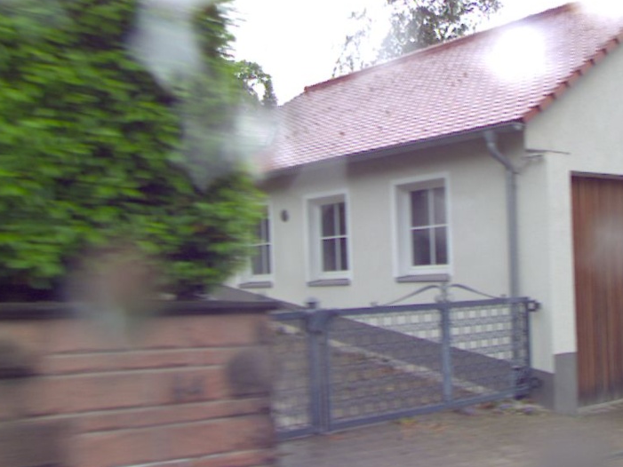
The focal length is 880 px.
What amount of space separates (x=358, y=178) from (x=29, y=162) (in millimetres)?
7958

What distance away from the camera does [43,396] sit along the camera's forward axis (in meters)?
4.12

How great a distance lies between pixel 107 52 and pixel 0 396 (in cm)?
174

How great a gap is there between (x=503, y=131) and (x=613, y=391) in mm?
3621

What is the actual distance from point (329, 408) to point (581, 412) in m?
3.06

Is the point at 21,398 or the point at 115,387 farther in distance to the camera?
the point at 115,387

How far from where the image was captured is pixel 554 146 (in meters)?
9.49

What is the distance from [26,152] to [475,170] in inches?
270

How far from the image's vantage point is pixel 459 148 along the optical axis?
415 inches

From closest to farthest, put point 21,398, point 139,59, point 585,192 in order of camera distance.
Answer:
point 21,398 → point 139,59 → point 585,192

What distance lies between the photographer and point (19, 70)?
4319mm

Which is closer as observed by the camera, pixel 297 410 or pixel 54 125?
pixel 54 125

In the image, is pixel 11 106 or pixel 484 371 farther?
pixel 484 371

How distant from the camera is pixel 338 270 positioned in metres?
12.7

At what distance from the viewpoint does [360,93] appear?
15355mm

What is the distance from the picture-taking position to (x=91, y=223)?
15.0 feet

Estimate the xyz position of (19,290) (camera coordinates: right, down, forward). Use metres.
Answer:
(-1.51, 0.29, 4.66)

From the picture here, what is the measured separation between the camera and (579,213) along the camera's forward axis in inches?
424

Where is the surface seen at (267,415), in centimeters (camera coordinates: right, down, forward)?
(-37, 151, 755)

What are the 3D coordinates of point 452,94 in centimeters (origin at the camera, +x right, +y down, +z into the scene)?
(190, -177, 1174)

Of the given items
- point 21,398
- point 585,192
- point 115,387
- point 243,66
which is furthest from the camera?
point 585,192

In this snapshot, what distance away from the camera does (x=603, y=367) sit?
1089 cm

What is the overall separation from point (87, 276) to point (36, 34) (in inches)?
46.2
